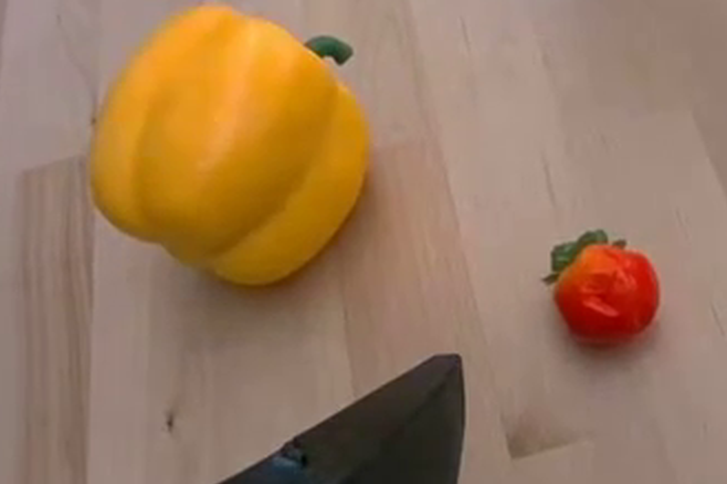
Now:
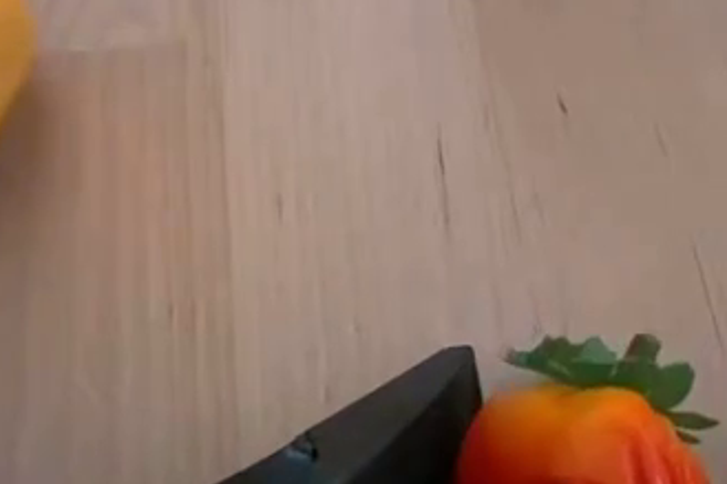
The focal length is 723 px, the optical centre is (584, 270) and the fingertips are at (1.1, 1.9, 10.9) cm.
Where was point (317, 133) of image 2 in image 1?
[488, 174]
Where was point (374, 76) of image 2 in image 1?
[510, 140]
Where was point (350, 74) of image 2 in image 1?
[499, 141]
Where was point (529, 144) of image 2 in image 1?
[589, 160]
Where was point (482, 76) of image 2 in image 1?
[563, 130]
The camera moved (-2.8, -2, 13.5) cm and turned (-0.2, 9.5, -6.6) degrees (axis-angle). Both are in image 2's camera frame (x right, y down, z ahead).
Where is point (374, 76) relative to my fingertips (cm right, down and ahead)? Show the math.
Same point in image 1: (510, 140)
Lens distortion: small
Corrected for the turn = (510, 140) rotated by (0.2, -9.5, 6.6) degrees = (402, 119)
Parallax in y = 119 - 76 = 43 px
Pixels from centre = 119 - 270 = -151 px
Depth = (focal length * move down - pixels from centre * move ahead) / parallax = (723 * (-2) - (-151) * 13.5) / 43 = (-1446 - (-2038.5)) / 43 = 592.5 / 43 = 13.8 cm
Right of the camera = (x - centre x) * depth / focal length = (374 - 584) * 13.8 / 723 = -4.0 cm
Down from the camera = (y - centre y) * depth / focal length = (76 - 270) * 13.8 / 723 = -3.7 cm
Offset = (right, down, depth) - fingertips = (-4.0, -3.7, 13.8) - (1.1, 1.9, 10.9) = (-5.1, -5.6, 2.9) cm
Between the fingers? no
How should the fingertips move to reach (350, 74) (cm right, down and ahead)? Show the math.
Same point in image 1: (499, 141)
Lens distortion: small
Corrected for the turn = (499, 141) rotated by (0.2, -9.5, 6.6) degrees = (390, 118)
Parallax in y = 118 - 74 = 44 px
Pixels from centre = 118 - 270 = -152 px
Depth = (focal length * move down - pixels from centre * move ahead) / parallax = (723 * (-2) - (-152) * 13.5) / 44 = (-1446 - (-2052)) / 44 = 606 / 44 = 13.8 cm
Right of the camera = (x - centre x) * depth / focal length = (350 - 584) * 13.8 / 723 = -4.5 cm
Down from the camera = (y - centre y) * depth / focal length = (74 - 270) * 13.8 / 723 = -3.7 cm
Offset = (right, down, depth) - fingertips = (-4.5, -3.7, 13.8) - (1.1, 1.9, 10.9) = (-5.6, -5.6, 2.9) cm
Between the fingers? no
